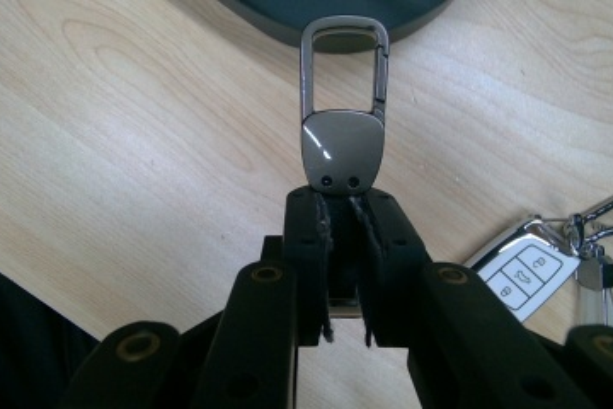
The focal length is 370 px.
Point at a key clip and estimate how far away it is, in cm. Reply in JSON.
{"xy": [584, 230], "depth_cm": 19.4}
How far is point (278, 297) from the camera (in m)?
0.067
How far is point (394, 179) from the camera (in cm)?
19.7
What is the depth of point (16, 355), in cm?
22.3
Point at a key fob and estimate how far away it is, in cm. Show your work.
Location: (525, 263)
Opposite edges: (499, 235), (553, 291)
Span in pixels = √((553 - 499)² + (291 - 235)²) = 78 px
Real span ≈ 3.8 cm
Distance = focal length × real span / span in pixels = 370 × 3.8 / 78 = 18.0 cm
